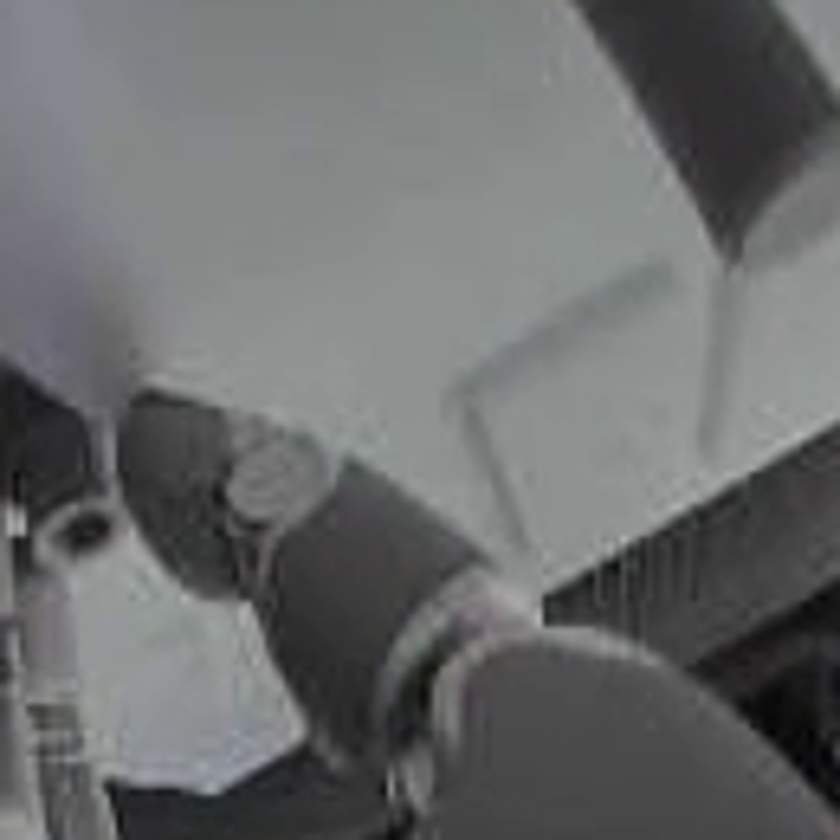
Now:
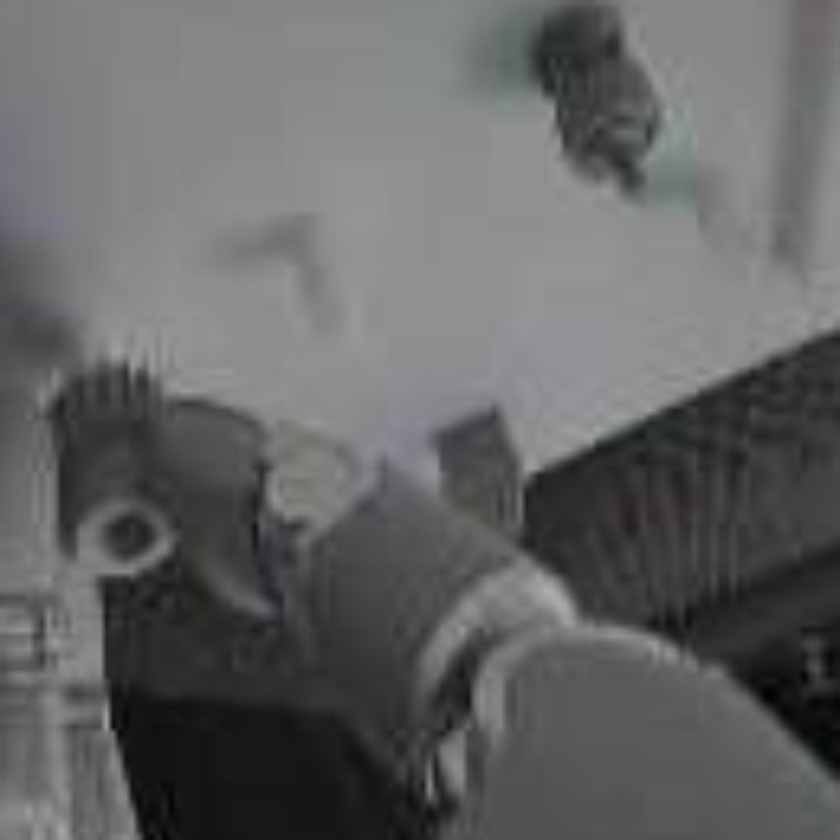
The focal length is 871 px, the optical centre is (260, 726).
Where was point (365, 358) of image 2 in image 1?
[234, 670]
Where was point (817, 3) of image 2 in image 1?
[487, 459]
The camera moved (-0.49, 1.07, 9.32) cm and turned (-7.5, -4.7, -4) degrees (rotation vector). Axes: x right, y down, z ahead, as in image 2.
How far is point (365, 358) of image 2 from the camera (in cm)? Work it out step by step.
In image 1: (234, 670)
Lens distortion: too large to triangulate
Depth ~ 16.6 cm
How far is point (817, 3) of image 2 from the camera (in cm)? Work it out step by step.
In image 1: (487, 459)
Lens distortion: too large to triangulate
Depth ~ 9.2 cm
